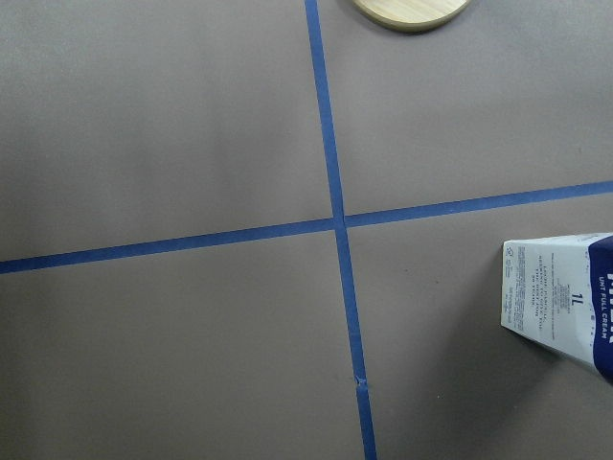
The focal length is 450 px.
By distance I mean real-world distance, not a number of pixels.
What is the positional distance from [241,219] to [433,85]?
19.1cm

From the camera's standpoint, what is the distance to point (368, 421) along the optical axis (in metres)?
0.366

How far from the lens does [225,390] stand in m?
0.365

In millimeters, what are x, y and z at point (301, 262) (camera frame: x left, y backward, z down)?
(5, -365, 24)

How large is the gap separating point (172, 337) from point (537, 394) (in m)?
0.304

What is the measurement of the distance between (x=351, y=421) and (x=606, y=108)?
33.3 centimetres

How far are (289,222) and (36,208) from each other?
20.7cm

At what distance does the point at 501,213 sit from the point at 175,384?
30.2 cm

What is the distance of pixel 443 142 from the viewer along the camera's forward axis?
0.365 meters

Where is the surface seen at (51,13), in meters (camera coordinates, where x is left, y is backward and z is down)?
(0.210, -0.363, -0.179)

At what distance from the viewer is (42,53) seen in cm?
36.3

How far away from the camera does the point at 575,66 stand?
0.365 metres

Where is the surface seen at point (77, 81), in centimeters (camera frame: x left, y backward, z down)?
(18.8, -36.3, -12.3)

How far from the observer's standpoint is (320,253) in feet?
1.199

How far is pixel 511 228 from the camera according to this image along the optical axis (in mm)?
366

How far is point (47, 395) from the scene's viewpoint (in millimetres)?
364

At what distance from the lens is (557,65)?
0.365 metres

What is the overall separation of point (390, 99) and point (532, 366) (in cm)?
24.9
